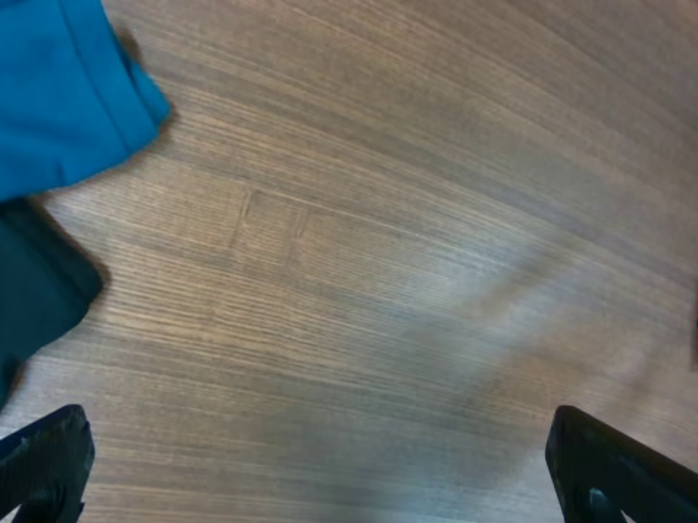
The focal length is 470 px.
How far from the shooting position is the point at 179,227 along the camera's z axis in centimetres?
26.1

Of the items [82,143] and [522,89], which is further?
[522,89]

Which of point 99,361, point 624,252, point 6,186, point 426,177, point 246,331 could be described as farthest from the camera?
point 624,252

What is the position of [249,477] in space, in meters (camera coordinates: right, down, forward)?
(-0.061, 0.133, 0.285)

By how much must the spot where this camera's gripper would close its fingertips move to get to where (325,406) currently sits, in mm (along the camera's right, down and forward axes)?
(-10, 59, 208)

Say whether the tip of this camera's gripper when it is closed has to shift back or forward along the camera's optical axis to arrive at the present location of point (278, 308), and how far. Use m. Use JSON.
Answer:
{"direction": "forward", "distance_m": 0.192}

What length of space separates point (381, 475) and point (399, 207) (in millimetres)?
183

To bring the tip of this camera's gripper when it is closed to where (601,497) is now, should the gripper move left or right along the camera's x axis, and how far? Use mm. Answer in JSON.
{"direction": "right", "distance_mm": 49}

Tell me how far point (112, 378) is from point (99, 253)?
0.226 ft

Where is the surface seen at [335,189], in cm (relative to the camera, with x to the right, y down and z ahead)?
(-0.9, -4.5, 29.7)

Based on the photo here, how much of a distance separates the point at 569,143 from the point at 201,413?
1.077 ft

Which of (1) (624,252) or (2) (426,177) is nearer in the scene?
(2) (426,177)

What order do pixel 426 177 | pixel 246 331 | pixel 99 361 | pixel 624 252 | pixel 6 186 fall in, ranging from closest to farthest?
pixel 6 186 → pixel 99 361 → pixel 246 331 → pixel 426 177 → pixel 624 252

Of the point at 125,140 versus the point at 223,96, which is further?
the point at 223,96

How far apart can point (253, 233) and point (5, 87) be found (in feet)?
0.452

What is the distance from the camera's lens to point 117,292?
0.821 feet

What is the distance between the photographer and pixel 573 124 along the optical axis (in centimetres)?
37.1

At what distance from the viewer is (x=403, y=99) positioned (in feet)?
1.025

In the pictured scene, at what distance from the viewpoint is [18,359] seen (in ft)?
0.719

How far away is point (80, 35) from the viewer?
210mm

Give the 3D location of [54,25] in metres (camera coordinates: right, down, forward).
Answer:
(-0.132, -0.106, 0.203)

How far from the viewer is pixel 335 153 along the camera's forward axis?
296 millimetres

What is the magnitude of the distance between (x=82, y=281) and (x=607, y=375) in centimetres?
39.9

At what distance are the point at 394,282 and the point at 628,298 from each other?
0.224 meters

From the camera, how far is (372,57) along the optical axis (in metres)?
0.302

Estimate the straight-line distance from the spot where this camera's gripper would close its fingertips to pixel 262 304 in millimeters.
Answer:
194

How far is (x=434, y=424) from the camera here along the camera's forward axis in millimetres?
337
